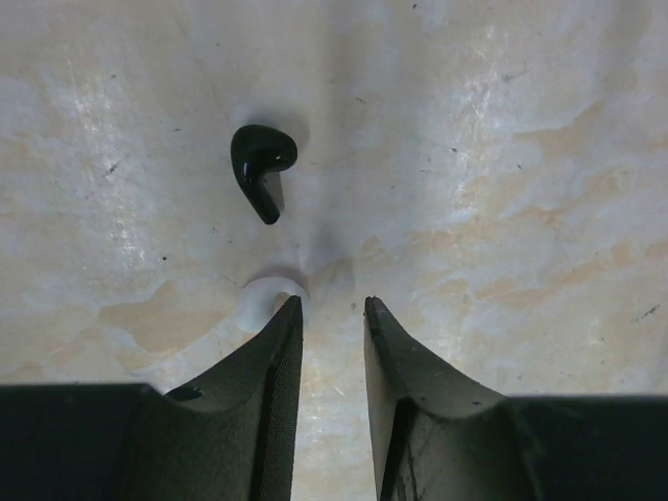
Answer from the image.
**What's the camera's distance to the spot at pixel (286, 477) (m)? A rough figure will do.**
0.10 metres

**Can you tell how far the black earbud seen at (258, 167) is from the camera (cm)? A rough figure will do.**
12 centimetres

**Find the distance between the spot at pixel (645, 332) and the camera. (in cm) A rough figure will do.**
19 centimetres

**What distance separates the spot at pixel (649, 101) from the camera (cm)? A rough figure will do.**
14 centimetres

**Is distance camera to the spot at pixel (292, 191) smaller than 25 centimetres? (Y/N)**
Y

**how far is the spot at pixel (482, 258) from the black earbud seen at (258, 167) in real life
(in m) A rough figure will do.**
0.09 metres

